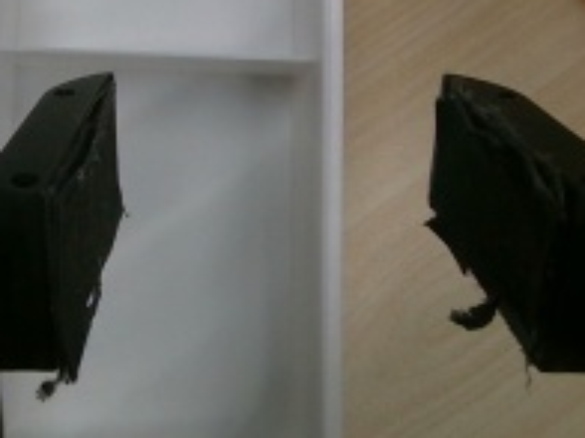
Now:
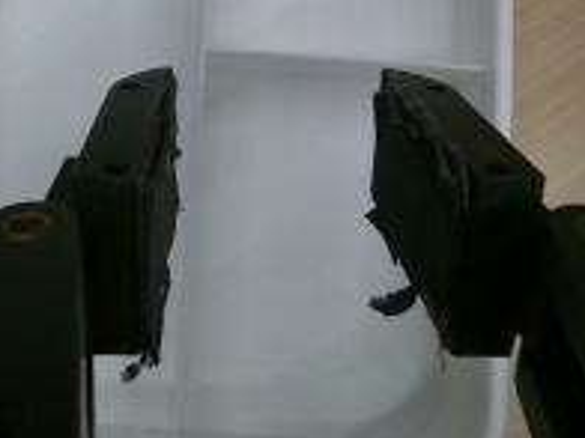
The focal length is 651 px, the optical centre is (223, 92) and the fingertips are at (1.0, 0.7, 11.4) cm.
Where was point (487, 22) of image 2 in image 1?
[317, 8]
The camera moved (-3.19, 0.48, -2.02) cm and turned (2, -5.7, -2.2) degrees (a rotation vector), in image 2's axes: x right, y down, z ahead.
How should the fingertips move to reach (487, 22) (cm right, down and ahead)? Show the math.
Match in image 1: (317, 8)
Lens distortion: small
Without the rotation = (317, 8) rotated by (-2, 5.7, 2.2) degrees = (387, 35)
Shift in x = 387 - 487 = -100 px
Pixels from centre = 387 - 223 = 164 px
Depth = (focal length · move right - pixels from centre · move ahead) / shift = (651 · (-3.19) - 164 · (-2.02)) / (-100) = (-2076.69 - (-331.28)) / (-100) = -1745.41 / (-100) = 17.5 cm
Right of the camera = (x - centre x) · depth / focal length = (487 - 223) · 17.5 / 651 = 7.1 cm
Down from the camera = (y - centre y) · depth / focal length = (22 - 92) · 17.5 / 651 = -1.9 cm
Offset = (right, down, depth) - fingertips = (7.1, -1.9, 17.5) - (1.0, 0.7, 11.4) = (6.1, -2.6, 6.1) cm
If I closed now, would that point be between the fingertips? no
